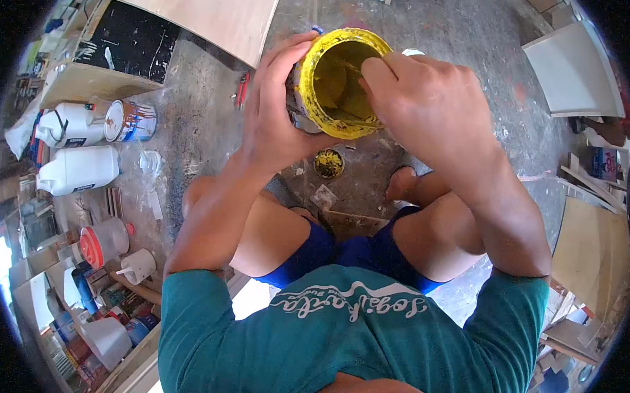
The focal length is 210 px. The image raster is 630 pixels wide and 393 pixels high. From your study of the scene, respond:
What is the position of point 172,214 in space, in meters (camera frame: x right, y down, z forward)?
(-0.397, 0.048, 0.500)

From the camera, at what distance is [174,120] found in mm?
450

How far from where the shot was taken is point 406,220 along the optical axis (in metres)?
0.424

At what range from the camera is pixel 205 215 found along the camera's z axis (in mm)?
276

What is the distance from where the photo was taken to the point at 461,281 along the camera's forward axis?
73.8 cm

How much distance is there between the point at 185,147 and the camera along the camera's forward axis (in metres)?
0.519

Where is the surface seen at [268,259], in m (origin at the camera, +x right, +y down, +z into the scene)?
(-0.095, 0.129, 0.417)

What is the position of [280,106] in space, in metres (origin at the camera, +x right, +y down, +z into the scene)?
(-0.030, -0.079, 0.173)

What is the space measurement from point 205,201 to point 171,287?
14.5 centimetres

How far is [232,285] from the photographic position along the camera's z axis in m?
0.627

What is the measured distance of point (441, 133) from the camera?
0.126 m

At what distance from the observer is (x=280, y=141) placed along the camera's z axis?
0.209 meters

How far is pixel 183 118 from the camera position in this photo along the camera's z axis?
19.22 inches
